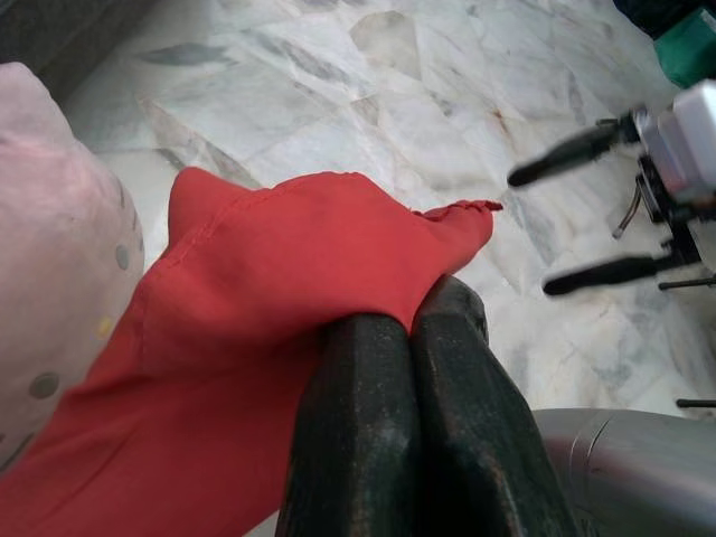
Looking at this photo, what's the depth of point column 571, row 462?

29.8 centimetres

Of the pillow at column 57, row 224 and the red cloth at column 292, row 280, which one is farther from the camera?

the pillow

Taking point column 34, row 285 as the reference, how far behind it is point column 269, row 179 in depth?

48.3 centimetres

How far into the scene is point column 583, row 364, counting from the camera?

116.2 centimetres

Please tell me the depth of point column 679, row 229 as seen from the camera.

25.9 centimetres

What's the distance from my viewpoint to point column 8, row 333?

50.6 centimetres

How long would a straight line from point column 679, row 229 to the red cloth at column 292, row 280 be?

26.8 centimetres

Tell me how far into the scene point column 248, row 125 sits, measured from the camera.

104.7 centimetres

